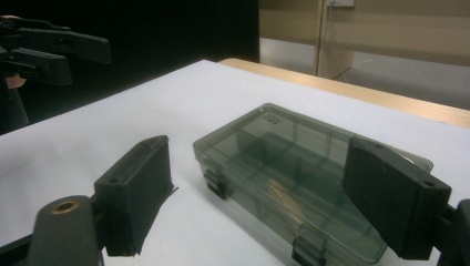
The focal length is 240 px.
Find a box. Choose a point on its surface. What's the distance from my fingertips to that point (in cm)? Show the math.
Where the fingertips would meet: pixel (253, 151), depth ≈ 11.2 cm
Box: pixel (272, 157), depth ≈ 27.8 cm
Forward = object depth - fingertip depth = 27.8 - 11.2 = 16.6 cm
Right of the fingertips ≈ 3.5 cm
Down from the fingertips ≈ 2.0 cm
Straight-line distance = √(forward² + right² + down²) = √(16.6² + 3.5² + 2.0²) = 17.1 cm
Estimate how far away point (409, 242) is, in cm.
6.8
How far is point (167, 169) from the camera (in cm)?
8.9
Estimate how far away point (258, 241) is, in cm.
22.1
